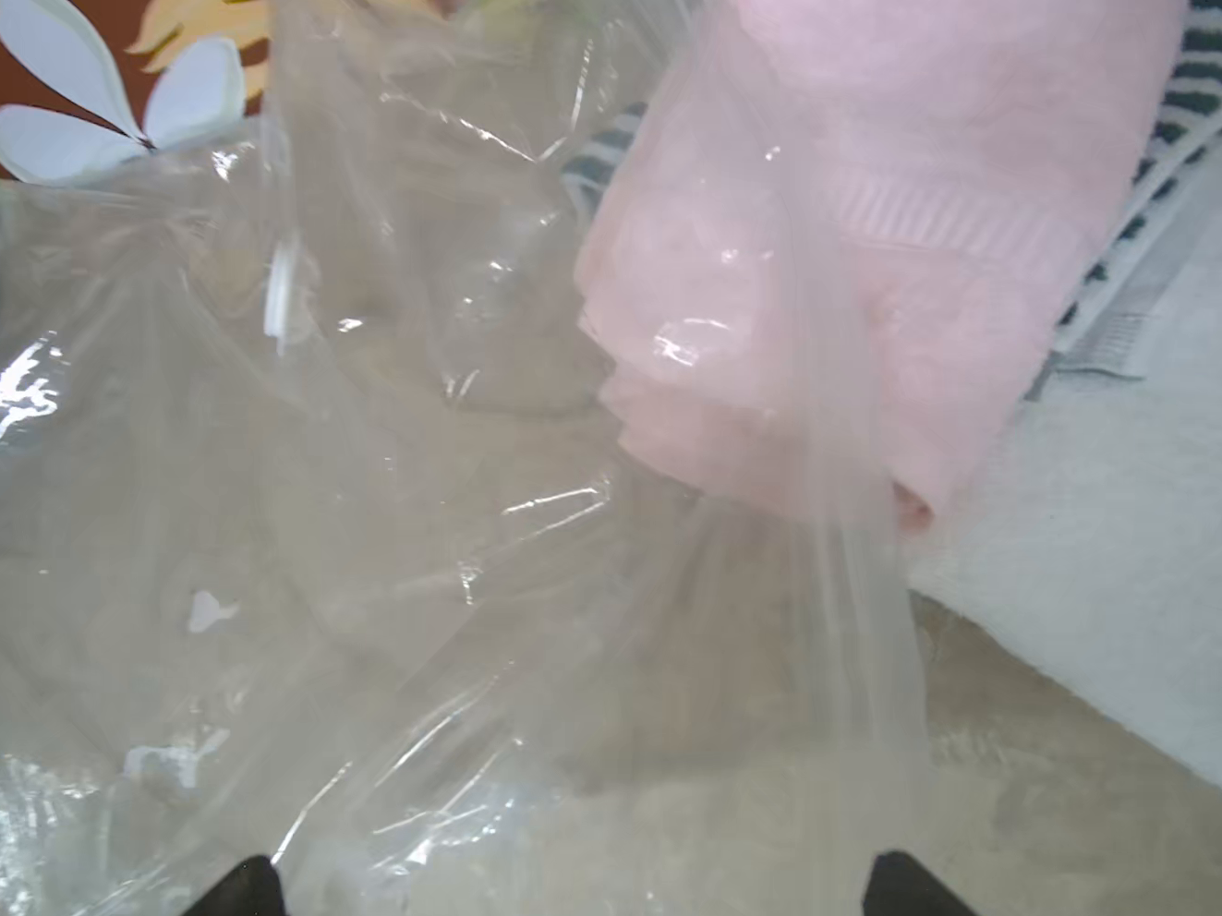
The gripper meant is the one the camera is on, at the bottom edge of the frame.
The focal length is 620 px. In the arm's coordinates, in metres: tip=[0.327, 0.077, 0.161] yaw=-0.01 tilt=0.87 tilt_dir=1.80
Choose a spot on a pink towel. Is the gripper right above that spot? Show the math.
Pink towel: pixel (971, 101)
Going straight down, the gripper lands at: (679, 836)
Offset right in the image ≈ 0.113 m
Offset up in the image ≈ 0.209 m
Image right, in the arm's axes = (cos(yaw), sin(yaw)) = (cos(-0.01), sin(-0.01)) = (1.000, -0.010)
Image up, in the arm's axes = (-sin(yaw), cos(yaw)) = (0.010, 1.000)
Move = offset right × image right + offset up × image up = 0.113 × (1.000, -0.010) + 0.209 × (0.010, 1.000) = (0.115, 0.208) m
New position = tip + move = (0.327, 0.077) + (0.115, 0.208) = (0.442, 0.285) m
Distance to move = √(0.115² + 0.208²) = 0.238 m
Lined up (within 0.02 m)? 0.238 ≥ 0.02, so no
